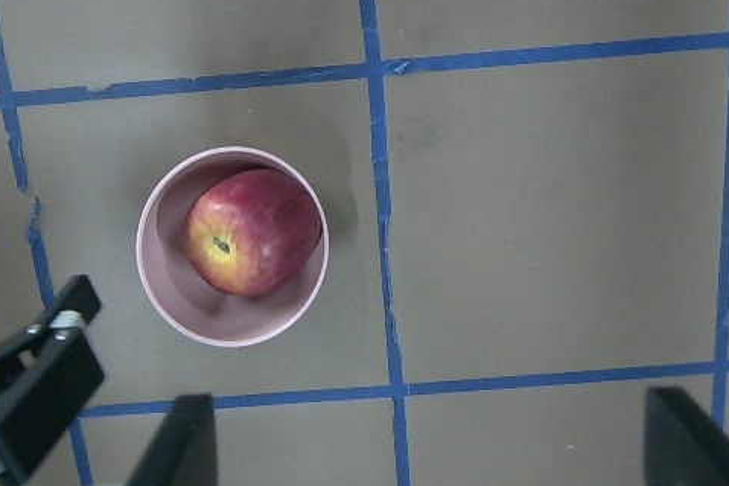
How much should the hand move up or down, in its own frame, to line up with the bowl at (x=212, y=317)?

down by 84 mm

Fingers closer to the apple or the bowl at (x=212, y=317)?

the apple

